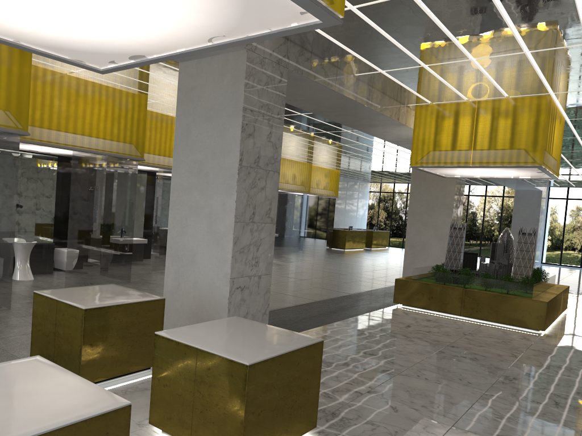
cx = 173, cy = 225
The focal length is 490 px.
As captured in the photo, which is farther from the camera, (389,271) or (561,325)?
(389,271)

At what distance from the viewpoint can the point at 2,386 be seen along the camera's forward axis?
3633mm

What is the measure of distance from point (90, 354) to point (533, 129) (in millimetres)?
12128

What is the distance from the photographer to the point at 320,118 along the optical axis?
16747 millimetres

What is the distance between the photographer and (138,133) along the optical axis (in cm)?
1493

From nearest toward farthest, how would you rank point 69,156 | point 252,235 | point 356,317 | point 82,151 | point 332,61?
point 252,235, point 332,61, point 356,317, point 82,151, point 69,156

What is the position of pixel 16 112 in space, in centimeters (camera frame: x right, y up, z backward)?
(-332, 242, -1034)

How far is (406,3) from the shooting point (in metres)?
7.38

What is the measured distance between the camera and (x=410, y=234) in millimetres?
19476

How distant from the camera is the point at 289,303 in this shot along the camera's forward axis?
45.3 feet

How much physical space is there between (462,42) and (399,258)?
2661cm

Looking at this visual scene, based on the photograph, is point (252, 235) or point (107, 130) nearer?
point (252, 235)

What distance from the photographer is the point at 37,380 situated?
3.80 metres

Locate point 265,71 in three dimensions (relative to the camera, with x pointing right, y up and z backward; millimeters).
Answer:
(1696, 2800, -8835)

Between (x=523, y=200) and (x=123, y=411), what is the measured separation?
4114cm

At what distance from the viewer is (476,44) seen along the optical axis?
884 cm

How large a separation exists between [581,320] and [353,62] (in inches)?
439

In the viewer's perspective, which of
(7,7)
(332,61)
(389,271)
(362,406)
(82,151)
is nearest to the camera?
(7,7)

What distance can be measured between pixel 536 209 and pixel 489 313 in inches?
1116

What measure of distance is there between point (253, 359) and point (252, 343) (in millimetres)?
538

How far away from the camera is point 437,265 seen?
15.3 meters

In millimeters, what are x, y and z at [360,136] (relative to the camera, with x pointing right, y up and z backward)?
(7704, 3660, -19957)

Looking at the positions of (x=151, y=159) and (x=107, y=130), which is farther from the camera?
(x=151, y=159)
